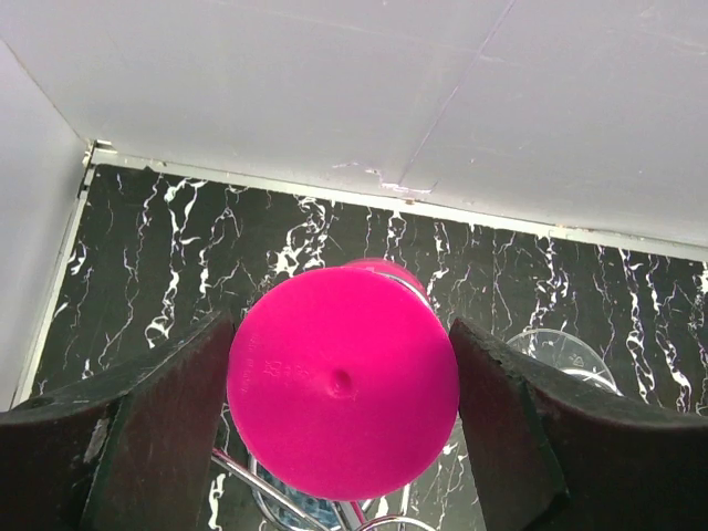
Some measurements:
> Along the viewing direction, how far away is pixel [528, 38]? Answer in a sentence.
Pixel [528, 38] sits 0.341 m from the camera.
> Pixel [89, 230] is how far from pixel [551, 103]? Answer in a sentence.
Measured in 3D, the distance from pixel [551, 103] to pixel [89, 230] is 0.513 m.
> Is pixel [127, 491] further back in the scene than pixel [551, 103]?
no
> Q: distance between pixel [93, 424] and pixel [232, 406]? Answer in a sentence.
The distance separating pixel [93, 424] and pixel [232, 406] is roughly 0.075 m.
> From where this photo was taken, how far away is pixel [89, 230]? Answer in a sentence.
The picture puts pixel [89, 230] at a depth of 0.499 m.
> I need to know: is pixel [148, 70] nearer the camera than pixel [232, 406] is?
no
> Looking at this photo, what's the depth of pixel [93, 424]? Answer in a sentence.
The picture puts pixel [93, 424] at a depth of 0.067 m.
